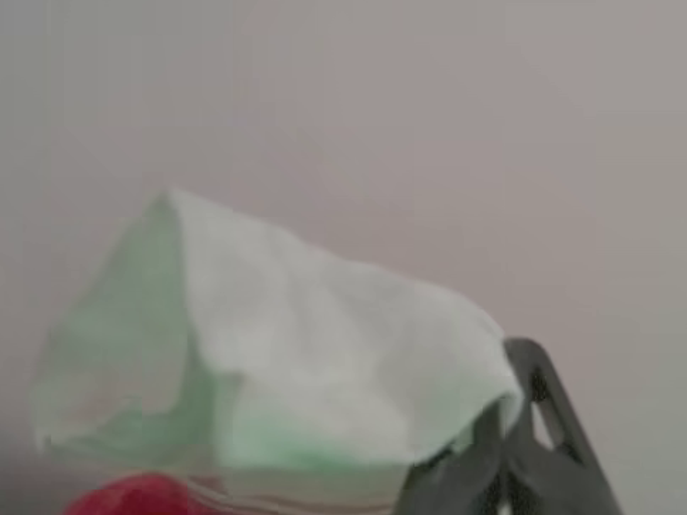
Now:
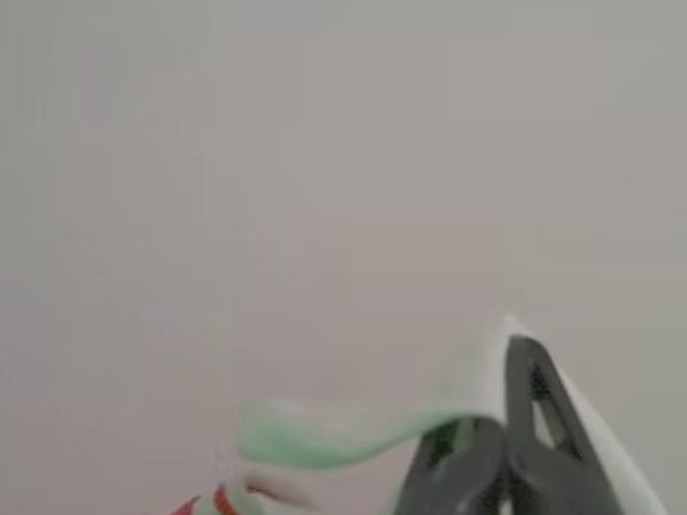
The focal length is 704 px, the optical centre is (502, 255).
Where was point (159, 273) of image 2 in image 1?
out of view
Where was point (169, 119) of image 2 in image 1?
out of view
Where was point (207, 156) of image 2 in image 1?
out of view
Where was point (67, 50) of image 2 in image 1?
out of view
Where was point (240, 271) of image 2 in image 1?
out of view
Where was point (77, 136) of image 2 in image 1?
out of view
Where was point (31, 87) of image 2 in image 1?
out of view
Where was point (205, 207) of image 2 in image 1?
out of view
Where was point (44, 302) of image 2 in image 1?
out of view
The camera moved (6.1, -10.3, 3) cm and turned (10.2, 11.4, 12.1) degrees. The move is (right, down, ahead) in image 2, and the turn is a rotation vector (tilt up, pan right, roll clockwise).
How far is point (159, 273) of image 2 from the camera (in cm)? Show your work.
Same point in image 1: out of view, so can't triangulate
Depth ≈ 25.5 cm
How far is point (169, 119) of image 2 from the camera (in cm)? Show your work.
Same point in image 1: out of view, so can't triangulate
Depth ≈ 23.7 cm
